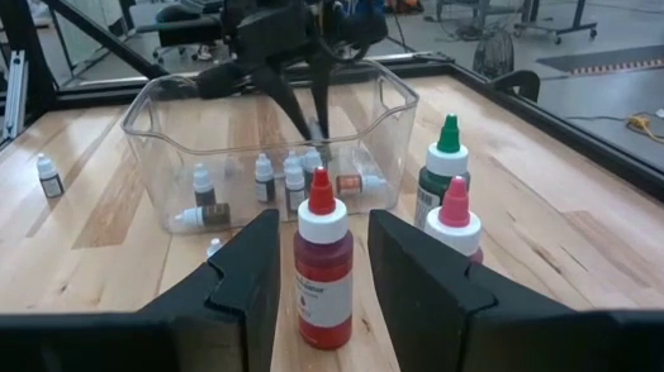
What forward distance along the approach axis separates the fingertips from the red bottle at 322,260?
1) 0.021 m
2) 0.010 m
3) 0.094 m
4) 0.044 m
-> 3
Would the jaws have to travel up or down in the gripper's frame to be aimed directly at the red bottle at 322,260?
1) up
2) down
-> 2
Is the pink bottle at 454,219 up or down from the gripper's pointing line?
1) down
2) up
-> 1
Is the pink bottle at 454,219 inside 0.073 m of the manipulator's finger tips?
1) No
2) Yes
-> 1
